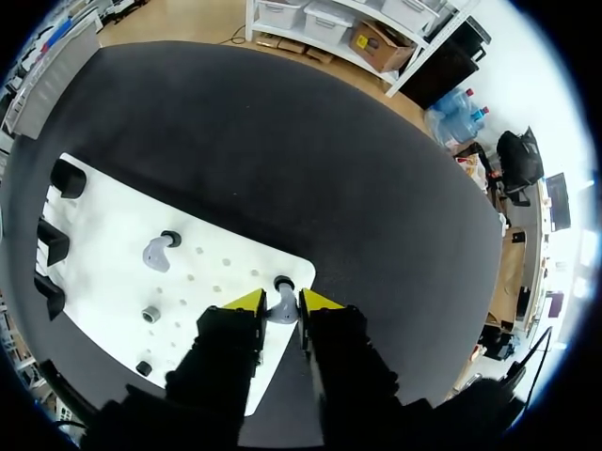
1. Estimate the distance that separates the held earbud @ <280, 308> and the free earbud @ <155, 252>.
72 mm
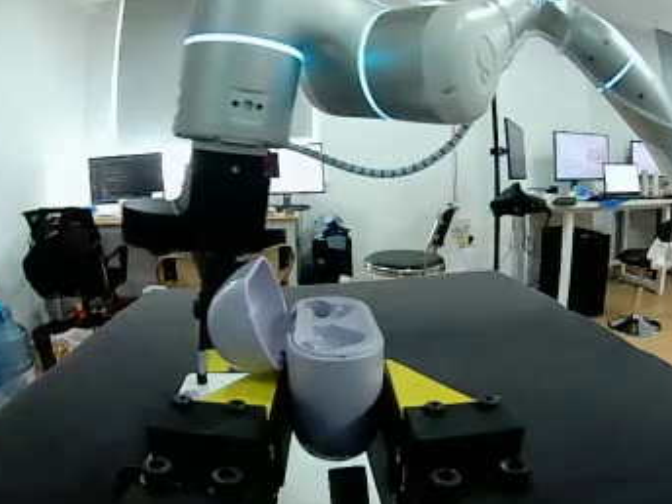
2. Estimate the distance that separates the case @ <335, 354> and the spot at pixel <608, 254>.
2597 mm
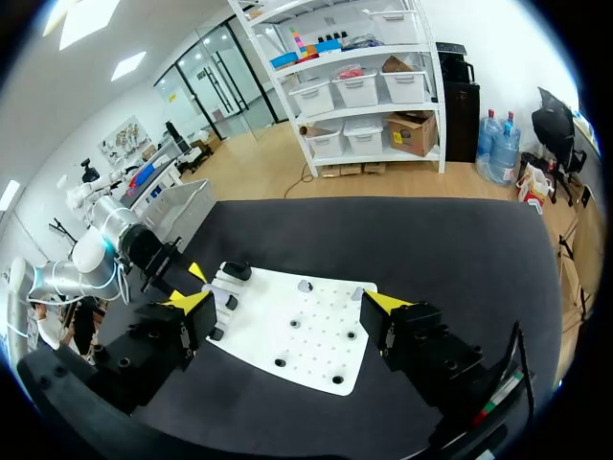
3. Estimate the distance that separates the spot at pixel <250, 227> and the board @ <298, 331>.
267 mm
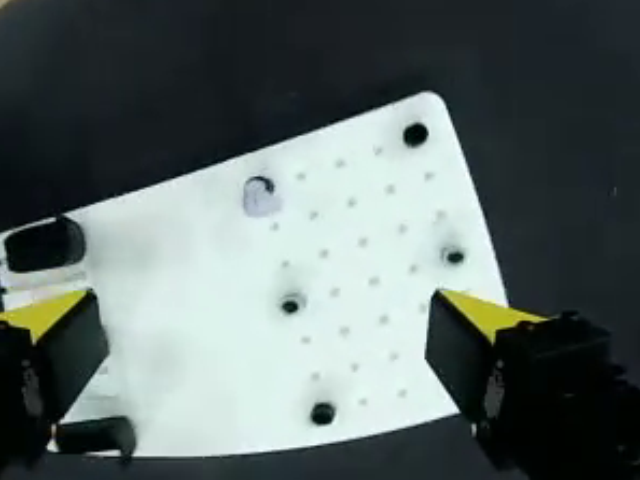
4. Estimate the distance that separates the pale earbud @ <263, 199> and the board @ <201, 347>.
89 mm
